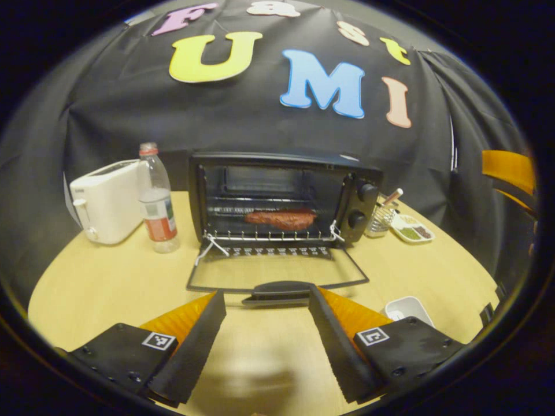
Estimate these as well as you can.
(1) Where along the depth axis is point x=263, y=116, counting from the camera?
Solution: 56.8cm
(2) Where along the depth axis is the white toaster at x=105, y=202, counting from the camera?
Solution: 25.8cm
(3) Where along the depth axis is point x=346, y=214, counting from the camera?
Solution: 35.1cm
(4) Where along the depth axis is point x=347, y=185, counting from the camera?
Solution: 32.4cm
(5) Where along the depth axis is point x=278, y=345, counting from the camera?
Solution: 17.8cm
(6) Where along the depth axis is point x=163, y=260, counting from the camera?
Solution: 30.4cm
